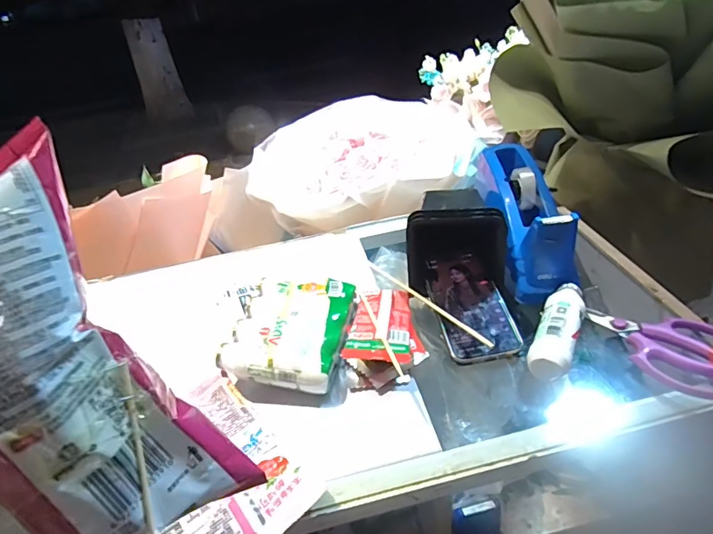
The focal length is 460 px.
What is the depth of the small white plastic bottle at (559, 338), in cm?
44.6
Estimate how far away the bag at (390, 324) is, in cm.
47.8
